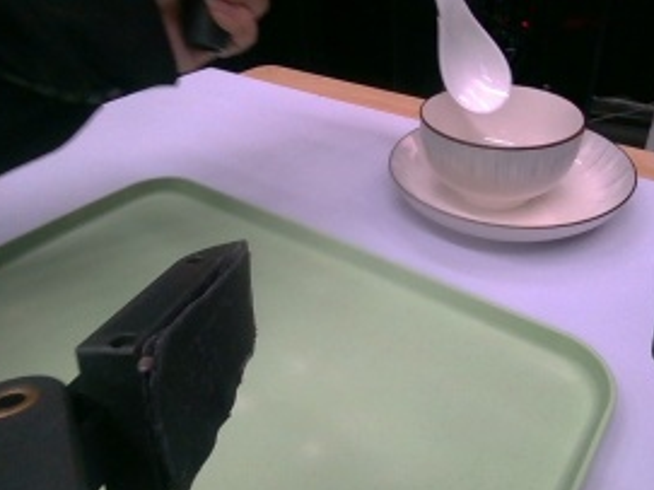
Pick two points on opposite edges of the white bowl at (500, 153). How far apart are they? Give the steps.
True span: about 9.8 cm
Edge pixels: (425, 148), (577, 148)
Span in pixels = 577 - 425 = 152 px
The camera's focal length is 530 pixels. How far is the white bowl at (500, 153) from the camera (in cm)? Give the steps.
Distance from the camera = focal length * true span / span in pixels = 530 * 9.8 / 152 = 34.2 cm
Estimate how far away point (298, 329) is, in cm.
29.6
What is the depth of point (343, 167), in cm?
46.0
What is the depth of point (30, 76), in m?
0.26
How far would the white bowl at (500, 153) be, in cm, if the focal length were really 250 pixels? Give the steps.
Distance from the camera = focal length * true span / span in pixels = 250 * 9.8 / 152 = 16.1 cm
